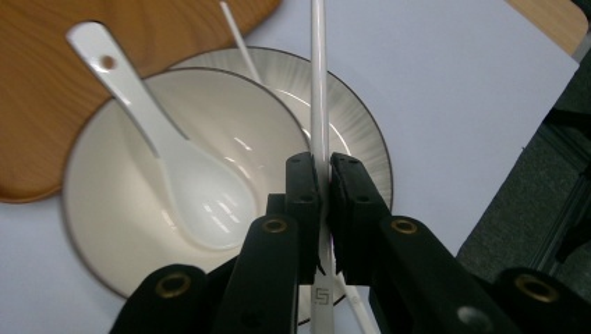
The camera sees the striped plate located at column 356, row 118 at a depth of 8.4 in.
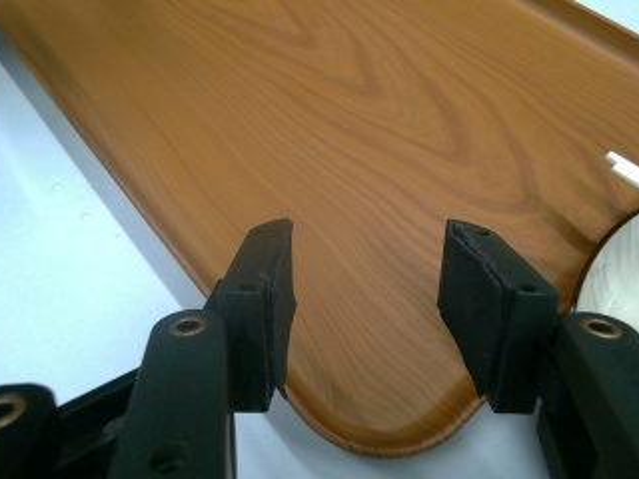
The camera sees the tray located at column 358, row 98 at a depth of 8.5 in.
